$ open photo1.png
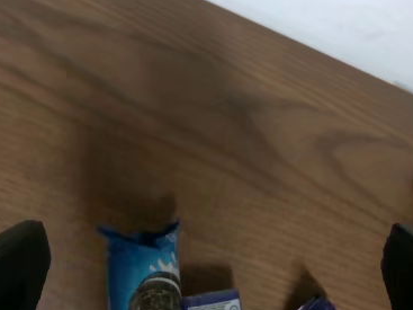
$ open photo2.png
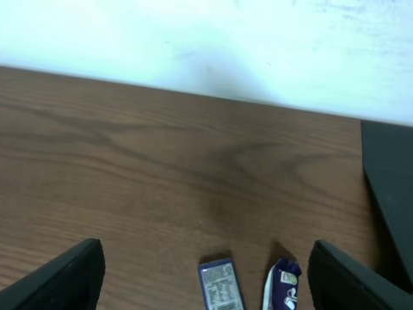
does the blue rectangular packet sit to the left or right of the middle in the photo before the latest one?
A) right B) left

B) left

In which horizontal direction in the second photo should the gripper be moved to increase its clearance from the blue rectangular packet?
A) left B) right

A) left

